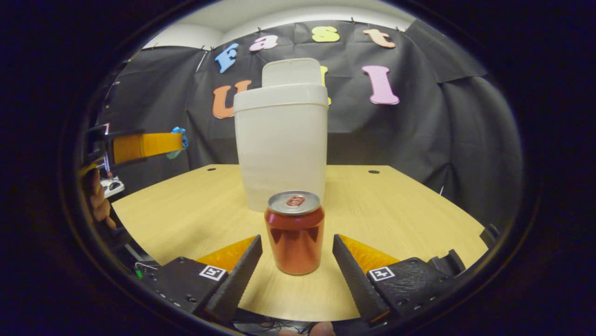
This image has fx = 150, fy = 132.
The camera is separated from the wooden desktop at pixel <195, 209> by 0.31m.
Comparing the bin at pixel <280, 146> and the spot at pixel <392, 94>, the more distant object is the spot at pixel <392, 94>.
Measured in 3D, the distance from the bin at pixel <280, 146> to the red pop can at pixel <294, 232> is 0.18m.
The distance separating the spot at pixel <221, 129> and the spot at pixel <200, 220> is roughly 0.81m.
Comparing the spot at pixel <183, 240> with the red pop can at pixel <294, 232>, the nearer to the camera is the red pop can at pixel <294, 232>.
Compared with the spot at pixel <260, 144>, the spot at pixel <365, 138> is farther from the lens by 0.43m.
